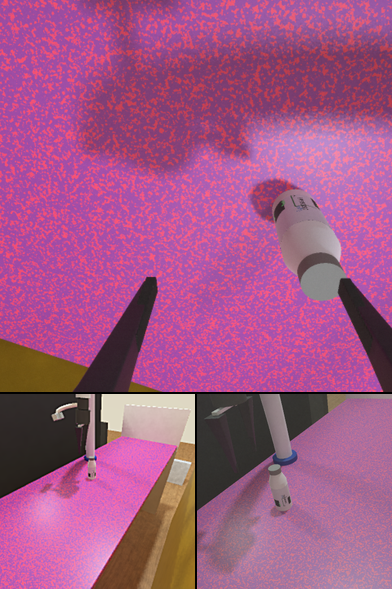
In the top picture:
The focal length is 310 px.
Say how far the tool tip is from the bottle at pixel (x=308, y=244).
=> ~8.8 centimetres
